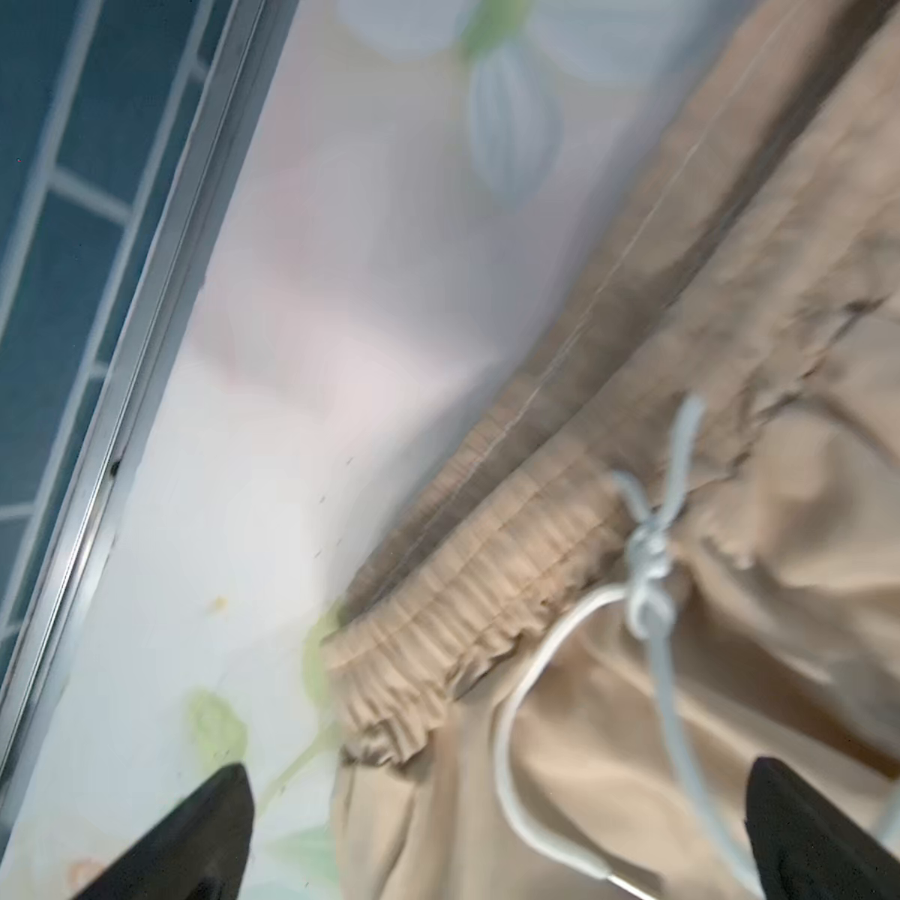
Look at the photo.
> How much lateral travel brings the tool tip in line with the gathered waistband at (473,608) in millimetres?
6 mm left
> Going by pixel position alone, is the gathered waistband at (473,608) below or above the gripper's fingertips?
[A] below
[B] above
[B]
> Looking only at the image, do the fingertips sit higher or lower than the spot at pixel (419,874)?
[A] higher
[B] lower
[A]
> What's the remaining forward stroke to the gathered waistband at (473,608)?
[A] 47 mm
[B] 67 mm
[B]
